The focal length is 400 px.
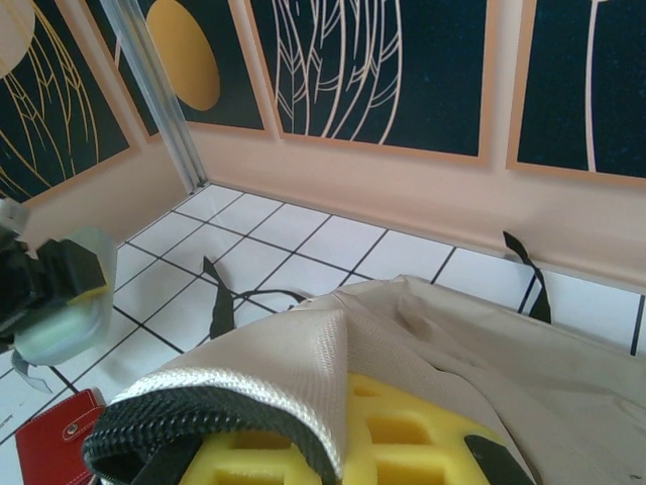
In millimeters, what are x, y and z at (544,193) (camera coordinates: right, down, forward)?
(249, -60, 445)

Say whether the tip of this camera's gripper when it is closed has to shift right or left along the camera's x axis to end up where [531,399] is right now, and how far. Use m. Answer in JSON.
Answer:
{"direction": "right", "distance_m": 0.175}

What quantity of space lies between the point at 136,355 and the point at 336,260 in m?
0.28

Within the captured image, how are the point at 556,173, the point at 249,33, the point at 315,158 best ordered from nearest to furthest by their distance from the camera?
the point at 556,173, the point at 249,33, the point at 315,158

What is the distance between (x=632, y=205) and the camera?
40.0cm

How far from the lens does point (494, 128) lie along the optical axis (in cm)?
43.6

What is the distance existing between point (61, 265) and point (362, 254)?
1.132 ft

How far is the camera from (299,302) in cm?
49.5

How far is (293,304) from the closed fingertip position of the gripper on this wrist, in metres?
0.40

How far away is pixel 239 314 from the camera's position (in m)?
0.50

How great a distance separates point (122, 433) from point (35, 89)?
72.8cm

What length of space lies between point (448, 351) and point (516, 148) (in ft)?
0.76

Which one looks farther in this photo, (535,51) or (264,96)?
(264,96)

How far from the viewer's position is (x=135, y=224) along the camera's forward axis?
0.78 m

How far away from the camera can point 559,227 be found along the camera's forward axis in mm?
458

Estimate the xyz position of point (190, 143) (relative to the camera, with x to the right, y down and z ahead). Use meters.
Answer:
(-0.267, -0.207, 0.802)

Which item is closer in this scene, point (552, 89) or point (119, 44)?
point (552, 89)

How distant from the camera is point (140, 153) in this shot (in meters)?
0.76

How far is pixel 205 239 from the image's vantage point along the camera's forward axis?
0.64 metres

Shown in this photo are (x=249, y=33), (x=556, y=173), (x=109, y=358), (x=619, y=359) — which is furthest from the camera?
(x=249, y=33)

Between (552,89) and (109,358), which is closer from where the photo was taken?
(552,89)

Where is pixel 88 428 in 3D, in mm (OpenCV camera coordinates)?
(-230, 179, 387)

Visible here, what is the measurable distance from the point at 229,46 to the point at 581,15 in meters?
0.45

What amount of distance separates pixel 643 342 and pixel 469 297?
6.22 inches

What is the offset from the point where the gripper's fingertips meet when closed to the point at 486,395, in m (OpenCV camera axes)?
(0.132, 0.088, 0.233)

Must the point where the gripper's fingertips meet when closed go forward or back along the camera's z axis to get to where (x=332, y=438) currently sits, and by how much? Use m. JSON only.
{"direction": "back", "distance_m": 0.033}

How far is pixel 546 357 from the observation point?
1.214 feet
